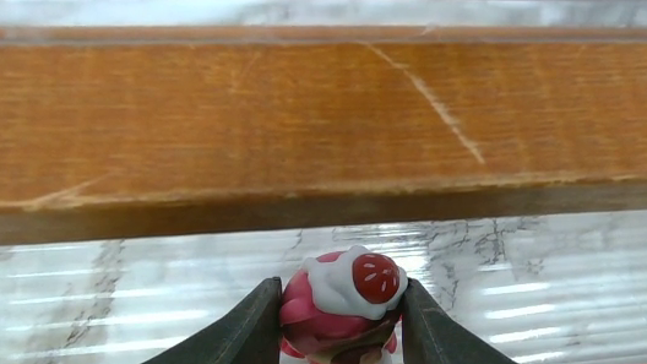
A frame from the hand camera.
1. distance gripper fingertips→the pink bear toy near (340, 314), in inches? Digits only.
1.0
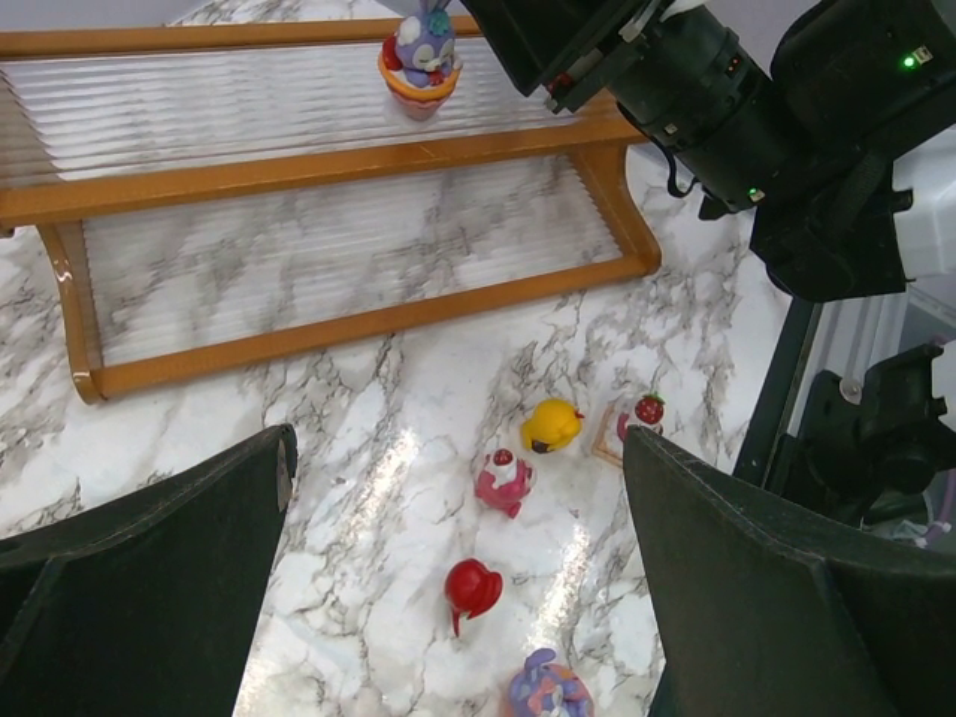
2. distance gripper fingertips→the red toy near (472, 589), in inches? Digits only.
10.2
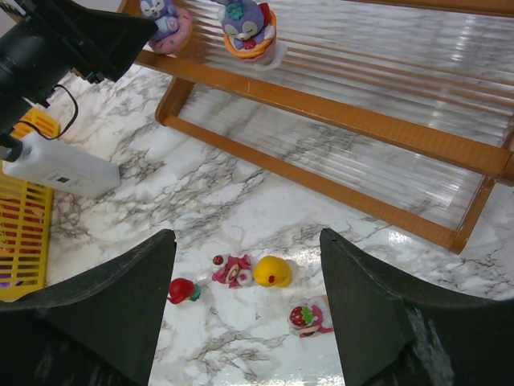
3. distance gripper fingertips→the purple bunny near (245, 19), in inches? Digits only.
7.9
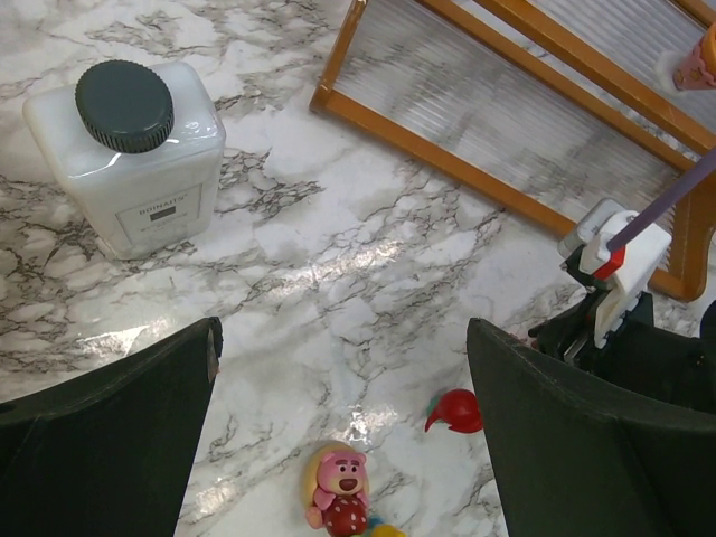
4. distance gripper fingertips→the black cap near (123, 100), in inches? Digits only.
5.1
